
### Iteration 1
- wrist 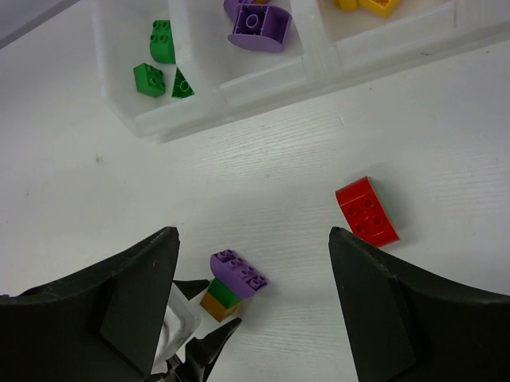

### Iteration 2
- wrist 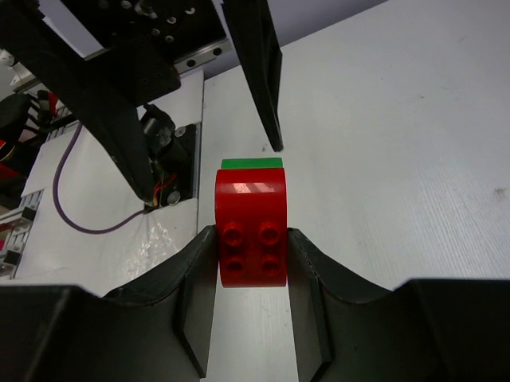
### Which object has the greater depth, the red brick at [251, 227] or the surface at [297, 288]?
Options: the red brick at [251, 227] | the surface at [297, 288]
the red brick at [251, 227]

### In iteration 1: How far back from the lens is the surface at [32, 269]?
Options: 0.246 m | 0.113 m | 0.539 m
0.539 m

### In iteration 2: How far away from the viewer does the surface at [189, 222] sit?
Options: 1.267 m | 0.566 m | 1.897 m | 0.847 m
0.566 m

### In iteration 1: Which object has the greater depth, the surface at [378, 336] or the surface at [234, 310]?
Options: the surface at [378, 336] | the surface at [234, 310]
the surface at [234, 310]

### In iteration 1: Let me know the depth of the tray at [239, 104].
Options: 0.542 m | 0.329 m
0.329 m

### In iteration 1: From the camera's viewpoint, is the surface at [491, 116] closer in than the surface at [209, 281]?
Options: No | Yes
Yes

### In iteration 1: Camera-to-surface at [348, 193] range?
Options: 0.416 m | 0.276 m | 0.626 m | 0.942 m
0.276 m

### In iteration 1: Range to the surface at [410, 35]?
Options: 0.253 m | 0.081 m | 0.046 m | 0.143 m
0.253 m

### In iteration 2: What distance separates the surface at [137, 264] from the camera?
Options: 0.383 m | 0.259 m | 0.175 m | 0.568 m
0.568 m

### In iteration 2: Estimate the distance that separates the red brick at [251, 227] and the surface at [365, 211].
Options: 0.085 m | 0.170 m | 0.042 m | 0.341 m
0.341 m

